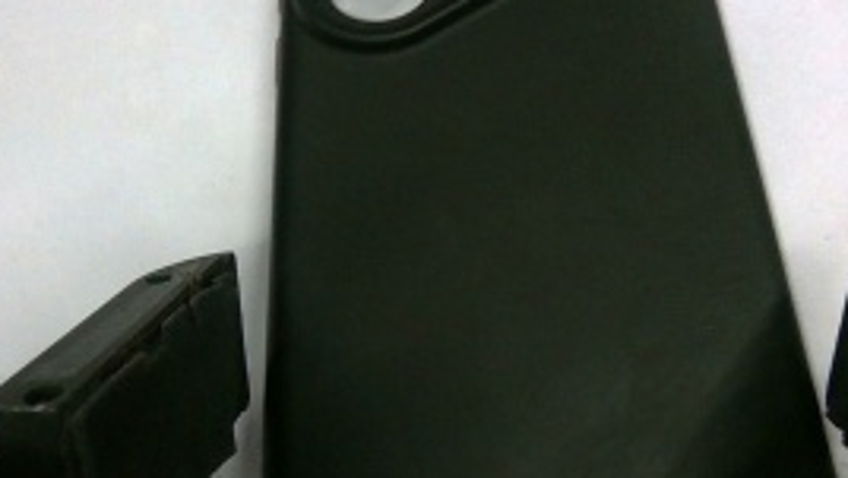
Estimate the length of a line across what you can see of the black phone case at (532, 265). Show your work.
True size ≈ 7.4 cm
Edge pixels: (273, 265), (779, 265)
Apparent size = 779 − 273 = 506 px
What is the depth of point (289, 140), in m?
0.107
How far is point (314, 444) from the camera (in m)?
0.091
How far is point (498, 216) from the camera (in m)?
0.102
